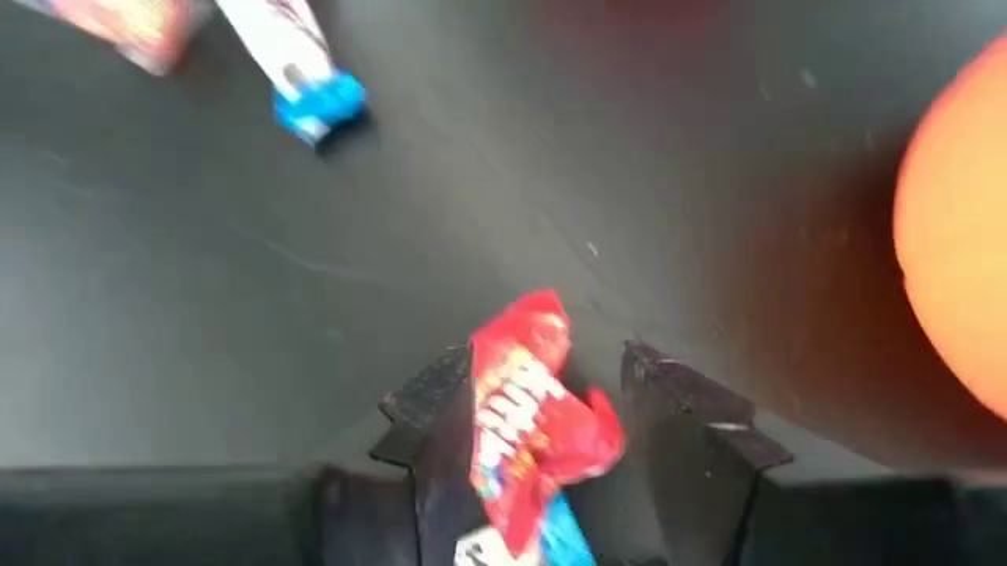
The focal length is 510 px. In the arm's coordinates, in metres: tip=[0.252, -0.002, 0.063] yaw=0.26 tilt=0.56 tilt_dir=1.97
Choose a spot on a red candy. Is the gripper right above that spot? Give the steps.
Red candy: pixel (546, 445)
Going straight down, the gripper lands at: (550, 372)
Error right in the picture ~ -0.002 m
Error up in the picture ~ -0.021 m
Picture right, in the arm's axes = (cos(yaw), sin(yaw)) = (cos(0.26), sin(0.26)) = (0.966, 0.257)
Picture up, in the arm's axes = (-sin(yaw), cos(yaw)) = (-0.257, 0.966)
Move = error right * picture right + error up * picture up = -0.002 * (0.966, 0.257) + (-0.021) * (-0.257, 0.966) = (0.003, -0.021) m
Goal = tip + move = (0.252, -0.002) + (0.003, -0.021) = (0.255, -0.023) m
Distance to move = sqrt(0.003**2 + (-0.021)**2) = 0.021 m
Lined up (within 0.02 m)? 0.021 >= 0.02, so no
